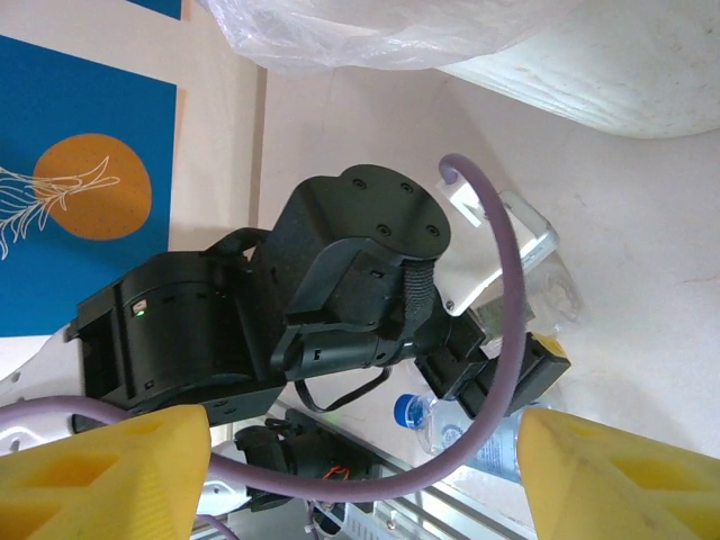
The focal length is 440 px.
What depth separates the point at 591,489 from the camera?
2.62 inches

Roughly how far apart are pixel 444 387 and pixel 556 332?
0.127 m

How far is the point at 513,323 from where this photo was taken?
154 millimetres

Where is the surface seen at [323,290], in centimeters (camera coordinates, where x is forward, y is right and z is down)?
(18.8, -1.5, 0.9)

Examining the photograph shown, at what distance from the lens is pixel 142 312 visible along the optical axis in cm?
19.3

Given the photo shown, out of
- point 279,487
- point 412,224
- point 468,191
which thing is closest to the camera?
point 279,487

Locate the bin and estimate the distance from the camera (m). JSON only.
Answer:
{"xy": [608, 79], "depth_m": 0.195}

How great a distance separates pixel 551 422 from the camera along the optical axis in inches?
3.23

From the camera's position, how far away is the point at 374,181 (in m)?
0.195

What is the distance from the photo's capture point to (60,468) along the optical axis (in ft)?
0.229

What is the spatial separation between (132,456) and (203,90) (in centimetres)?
81.3

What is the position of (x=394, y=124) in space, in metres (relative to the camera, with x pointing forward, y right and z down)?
(0.513, 0.042, -0.169)

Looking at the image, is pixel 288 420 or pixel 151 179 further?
pixel 151 179

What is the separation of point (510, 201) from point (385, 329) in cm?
10.5

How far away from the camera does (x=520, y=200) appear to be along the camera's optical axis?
0.253 m

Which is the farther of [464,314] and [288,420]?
[288,420]

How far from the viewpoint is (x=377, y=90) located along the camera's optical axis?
1.759ft

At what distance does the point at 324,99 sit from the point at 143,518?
2.045ft
